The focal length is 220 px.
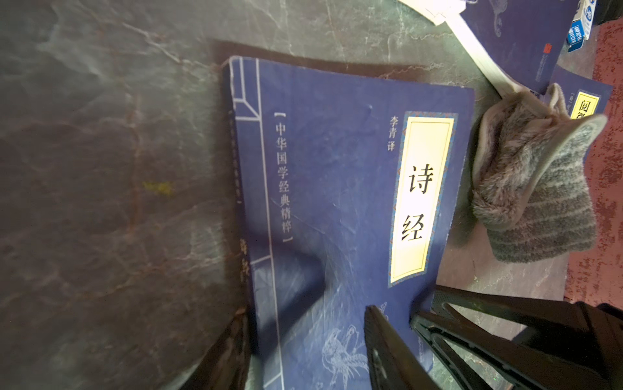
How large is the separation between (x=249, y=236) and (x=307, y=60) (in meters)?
0.08

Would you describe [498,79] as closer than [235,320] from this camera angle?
No

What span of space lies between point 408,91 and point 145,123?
0.11m

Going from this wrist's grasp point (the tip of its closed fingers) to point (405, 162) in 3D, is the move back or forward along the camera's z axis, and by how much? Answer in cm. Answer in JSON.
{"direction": "forward", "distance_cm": 2.0}

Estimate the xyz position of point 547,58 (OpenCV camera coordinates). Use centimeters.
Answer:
(20.7, -10.9, 18.9)

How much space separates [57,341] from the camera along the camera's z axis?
0.223ft

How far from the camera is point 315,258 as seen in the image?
103 millimetres

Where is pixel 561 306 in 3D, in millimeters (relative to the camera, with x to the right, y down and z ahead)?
(157, 66, 135)

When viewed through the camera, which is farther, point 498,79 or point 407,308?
point 498,79

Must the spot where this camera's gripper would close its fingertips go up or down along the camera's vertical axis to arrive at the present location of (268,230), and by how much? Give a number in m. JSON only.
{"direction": "up", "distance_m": 0.036}

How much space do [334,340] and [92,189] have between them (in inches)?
4.76

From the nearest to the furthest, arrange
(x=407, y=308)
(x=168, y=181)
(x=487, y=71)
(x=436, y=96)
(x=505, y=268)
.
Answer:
(x=168, y=181)
(x=436, y=96)
(x=407, y=308)
(x=487, y=71)
(x=505, y=268)

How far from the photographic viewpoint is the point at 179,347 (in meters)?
0.09

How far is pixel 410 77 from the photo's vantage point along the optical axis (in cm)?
14.0

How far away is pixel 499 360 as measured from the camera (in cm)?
11.8

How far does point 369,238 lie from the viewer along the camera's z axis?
0.12 meters

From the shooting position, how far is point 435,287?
0.16 meters

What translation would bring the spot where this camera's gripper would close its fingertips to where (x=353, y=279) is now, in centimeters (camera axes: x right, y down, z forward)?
(2.4, -0.7, 2.3)

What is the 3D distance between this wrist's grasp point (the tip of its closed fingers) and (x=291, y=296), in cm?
1.1

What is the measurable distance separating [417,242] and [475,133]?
12.2 cm

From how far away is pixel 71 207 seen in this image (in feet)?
0.22

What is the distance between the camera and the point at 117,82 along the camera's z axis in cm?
6.9

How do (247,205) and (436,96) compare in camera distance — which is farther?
(436,96)

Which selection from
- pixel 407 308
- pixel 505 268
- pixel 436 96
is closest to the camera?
pixel 436 96

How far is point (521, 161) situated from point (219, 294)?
0.23 metres

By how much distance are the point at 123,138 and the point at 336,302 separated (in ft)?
0.36

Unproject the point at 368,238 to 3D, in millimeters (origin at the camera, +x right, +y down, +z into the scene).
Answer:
(32, 23, 118)
